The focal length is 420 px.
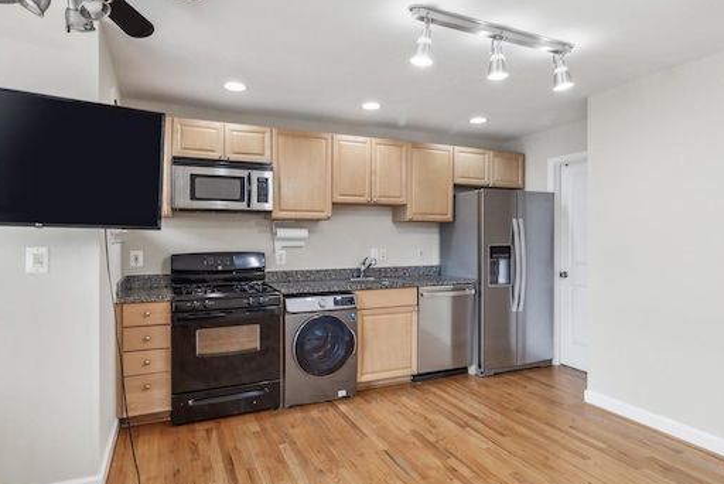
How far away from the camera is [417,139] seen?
15.4 feet

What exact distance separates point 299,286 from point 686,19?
304 cm

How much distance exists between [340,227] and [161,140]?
2348 millimetres

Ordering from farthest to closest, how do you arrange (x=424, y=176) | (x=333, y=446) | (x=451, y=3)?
(x=424, y=176) → (x=333, y=446) → (x=451, y=3)

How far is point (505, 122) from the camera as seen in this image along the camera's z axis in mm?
4207

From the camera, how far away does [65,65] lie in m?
2.06

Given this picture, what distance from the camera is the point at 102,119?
6.08 ft

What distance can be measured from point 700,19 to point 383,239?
2.91m

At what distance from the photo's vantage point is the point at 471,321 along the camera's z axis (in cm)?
405

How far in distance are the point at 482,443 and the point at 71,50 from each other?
3.23 m

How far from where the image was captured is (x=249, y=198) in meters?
3.47

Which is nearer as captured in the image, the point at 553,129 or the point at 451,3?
the point at 451,3

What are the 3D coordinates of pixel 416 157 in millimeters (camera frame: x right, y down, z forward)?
(540, -834, 4182)

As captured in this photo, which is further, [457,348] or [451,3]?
[457,348]

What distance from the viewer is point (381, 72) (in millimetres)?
2933

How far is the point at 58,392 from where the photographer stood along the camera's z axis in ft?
6.72

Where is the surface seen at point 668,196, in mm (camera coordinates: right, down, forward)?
(2085, -310, 2882)

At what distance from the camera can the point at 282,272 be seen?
3.93 metres

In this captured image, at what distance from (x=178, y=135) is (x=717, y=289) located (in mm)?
3891

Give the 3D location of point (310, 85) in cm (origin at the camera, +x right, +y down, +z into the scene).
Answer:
(-39, -118, 318)

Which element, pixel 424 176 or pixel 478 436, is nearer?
pixel 478 436

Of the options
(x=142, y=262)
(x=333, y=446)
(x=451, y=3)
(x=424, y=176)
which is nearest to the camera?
(x=451, y=3)

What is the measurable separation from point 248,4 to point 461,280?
2.91 m
